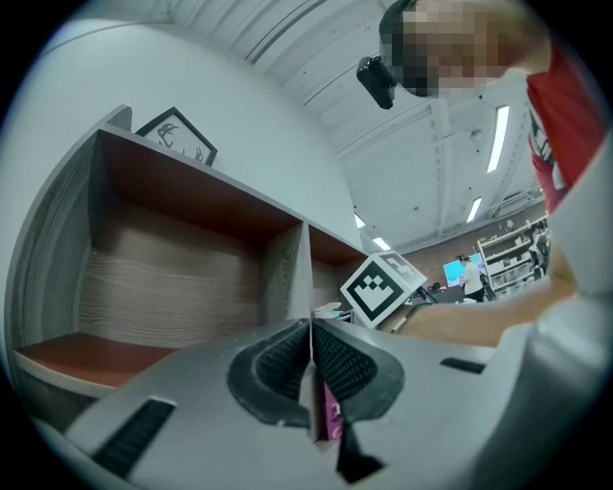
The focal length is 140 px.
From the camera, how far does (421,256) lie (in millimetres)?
4295

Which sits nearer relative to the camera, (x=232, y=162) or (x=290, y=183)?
(x=232, y=162)

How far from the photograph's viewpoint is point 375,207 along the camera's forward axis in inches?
109.87

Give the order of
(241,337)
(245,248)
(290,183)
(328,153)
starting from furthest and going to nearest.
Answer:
(328,153)
(290,183)
(245,248)
(241,337)

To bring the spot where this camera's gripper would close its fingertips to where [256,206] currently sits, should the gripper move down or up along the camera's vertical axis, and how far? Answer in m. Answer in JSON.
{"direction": "up", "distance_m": 0.108}

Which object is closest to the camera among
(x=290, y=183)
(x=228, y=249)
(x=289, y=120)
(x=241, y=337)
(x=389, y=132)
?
(x=241, y=337)

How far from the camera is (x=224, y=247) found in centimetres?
25.7

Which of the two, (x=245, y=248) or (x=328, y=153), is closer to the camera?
(x=245, y=248)

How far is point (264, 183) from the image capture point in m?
0.41

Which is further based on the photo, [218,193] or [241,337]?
[218,193]

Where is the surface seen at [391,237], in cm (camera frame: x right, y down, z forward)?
(260.0, -20.5, 410.2)

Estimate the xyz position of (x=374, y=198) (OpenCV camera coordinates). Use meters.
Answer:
(1.279, -0.880, 2.555)

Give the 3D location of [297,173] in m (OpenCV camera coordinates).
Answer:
(-0.041, -0.295, 0.564)

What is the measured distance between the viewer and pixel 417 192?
2.36 meters

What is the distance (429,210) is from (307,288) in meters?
4.08

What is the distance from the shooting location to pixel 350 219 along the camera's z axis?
0.83 meters

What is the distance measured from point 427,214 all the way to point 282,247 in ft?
13.95

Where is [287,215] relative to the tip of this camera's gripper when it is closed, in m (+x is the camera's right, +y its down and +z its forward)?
(-0.039, -0.099, 0.114)

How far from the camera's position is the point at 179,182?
13.2 centimetres

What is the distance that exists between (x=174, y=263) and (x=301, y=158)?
667 millimetres

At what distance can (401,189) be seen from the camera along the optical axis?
7.542 ft

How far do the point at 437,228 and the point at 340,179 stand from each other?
4728 mm

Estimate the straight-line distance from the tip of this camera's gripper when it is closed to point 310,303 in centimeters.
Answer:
8.6

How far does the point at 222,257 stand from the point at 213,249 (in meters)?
0.02

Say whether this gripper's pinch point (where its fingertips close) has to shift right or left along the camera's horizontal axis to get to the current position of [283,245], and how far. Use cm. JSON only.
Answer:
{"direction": "left", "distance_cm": 5.2}

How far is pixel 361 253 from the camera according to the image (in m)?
0.42

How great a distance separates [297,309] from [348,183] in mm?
2374
